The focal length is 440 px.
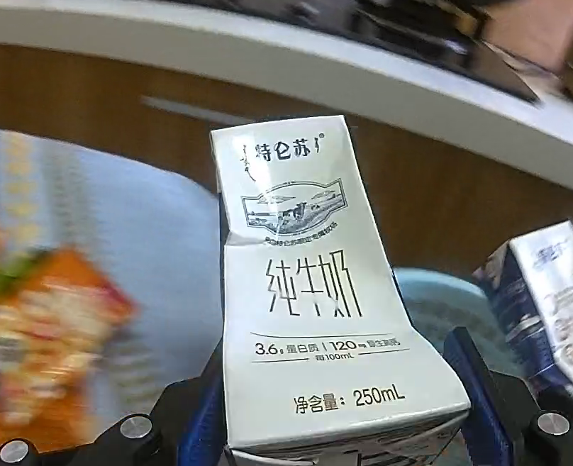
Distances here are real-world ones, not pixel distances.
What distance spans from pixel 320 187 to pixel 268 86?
0.298 meters

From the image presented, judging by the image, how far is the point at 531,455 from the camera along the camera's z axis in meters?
0.065

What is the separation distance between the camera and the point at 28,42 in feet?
1.407

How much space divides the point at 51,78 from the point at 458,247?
548mm

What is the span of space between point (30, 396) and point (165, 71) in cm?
35.9

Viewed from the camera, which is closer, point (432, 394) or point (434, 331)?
point (432, 394)

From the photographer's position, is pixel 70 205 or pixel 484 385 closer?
pixel 484 385

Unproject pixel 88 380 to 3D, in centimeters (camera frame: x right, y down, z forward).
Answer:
(-11.3, 8.1, 21.6)

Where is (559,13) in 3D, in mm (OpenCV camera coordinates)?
(559, -472, 700)

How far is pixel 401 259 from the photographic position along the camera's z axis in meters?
0.525

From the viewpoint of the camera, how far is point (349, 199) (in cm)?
14.3

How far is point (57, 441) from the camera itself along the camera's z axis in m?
0.173

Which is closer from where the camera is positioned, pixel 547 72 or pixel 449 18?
pixel 449 18

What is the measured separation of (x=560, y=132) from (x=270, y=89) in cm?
30.6

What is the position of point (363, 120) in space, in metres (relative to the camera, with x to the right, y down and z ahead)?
(0.076, -0.114, 0.425)

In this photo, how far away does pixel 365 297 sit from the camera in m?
0.118

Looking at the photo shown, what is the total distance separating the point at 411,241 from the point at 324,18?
0.965 ft

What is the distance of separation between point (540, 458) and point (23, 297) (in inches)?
9.88

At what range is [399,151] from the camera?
438 mm

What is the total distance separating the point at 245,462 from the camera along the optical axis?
84 millimetres

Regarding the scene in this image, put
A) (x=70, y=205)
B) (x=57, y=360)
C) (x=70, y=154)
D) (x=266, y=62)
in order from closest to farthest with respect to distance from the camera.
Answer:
1. (x=57, y=360)
2. (x=70, y=205)
3. (x=70, y=154)
4. (x=266, y=62)

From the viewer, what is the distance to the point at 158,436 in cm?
7.5

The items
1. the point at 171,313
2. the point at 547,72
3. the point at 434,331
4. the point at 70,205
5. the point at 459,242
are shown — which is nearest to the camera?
the point at 171,313
